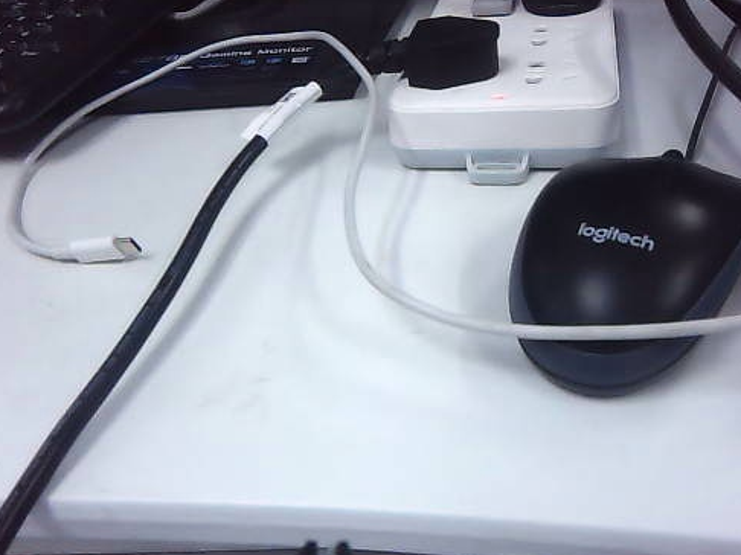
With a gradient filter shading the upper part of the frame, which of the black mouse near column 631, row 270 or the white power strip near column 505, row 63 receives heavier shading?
The white power strip
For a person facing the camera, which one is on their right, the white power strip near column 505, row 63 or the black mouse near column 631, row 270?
The white power strip
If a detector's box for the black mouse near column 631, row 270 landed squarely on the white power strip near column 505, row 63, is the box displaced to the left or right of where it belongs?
Left
